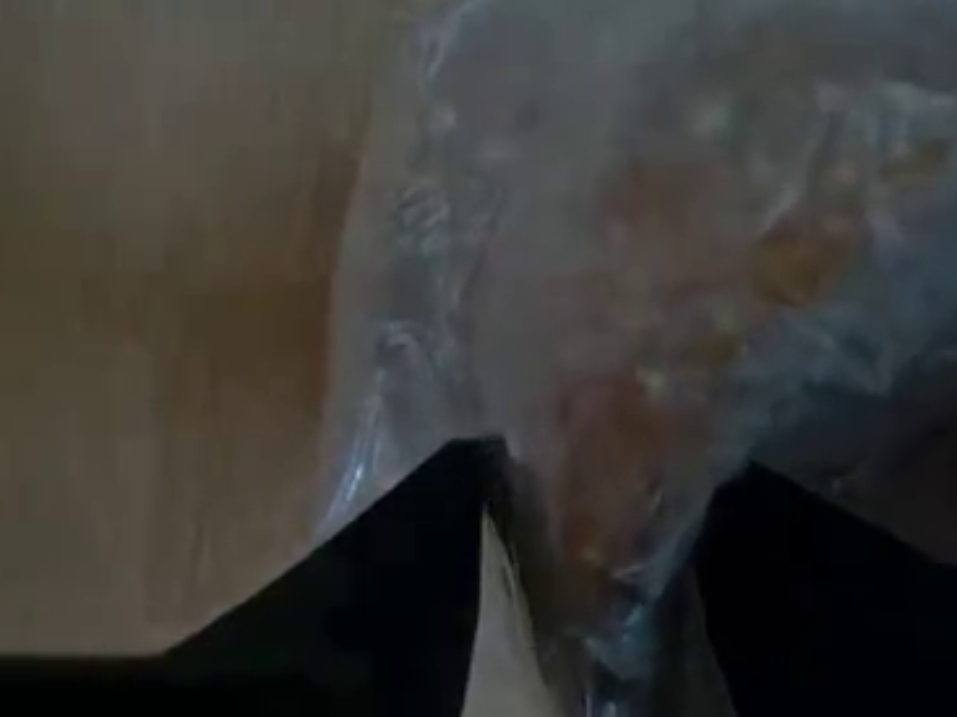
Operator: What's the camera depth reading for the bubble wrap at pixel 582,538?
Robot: I'd say 10.1 cm.
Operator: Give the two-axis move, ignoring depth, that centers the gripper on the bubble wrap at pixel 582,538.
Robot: Slide 0.1 cm left and 0.3 cm down.
